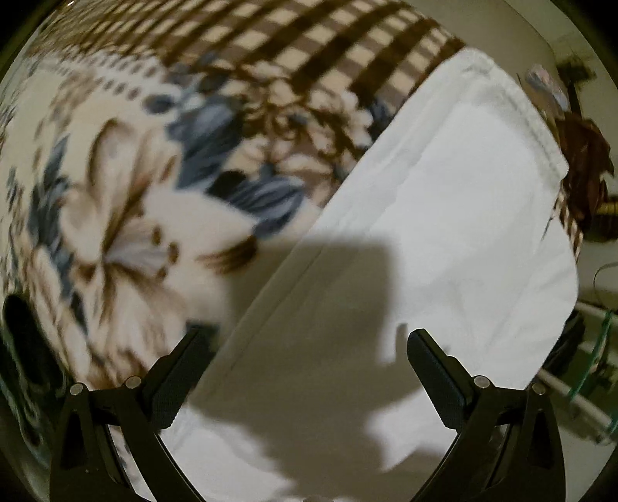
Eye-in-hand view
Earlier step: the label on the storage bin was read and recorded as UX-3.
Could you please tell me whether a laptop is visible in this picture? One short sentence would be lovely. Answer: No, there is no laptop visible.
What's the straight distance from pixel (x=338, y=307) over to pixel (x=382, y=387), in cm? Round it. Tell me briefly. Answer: approx 7 cm
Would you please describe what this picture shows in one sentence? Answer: A black two-fingered gripper is held over a plain white cloth item lying on fabric with floral and brown checked patterns, with blurry clutter off to the right.
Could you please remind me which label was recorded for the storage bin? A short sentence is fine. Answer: The storage bin's label was recorded as UX-3.
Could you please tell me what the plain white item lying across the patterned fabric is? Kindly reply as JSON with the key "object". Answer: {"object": "white cloth item"}
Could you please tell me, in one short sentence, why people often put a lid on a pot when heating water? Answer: A lid keeps heat in, so the water boils sooner.
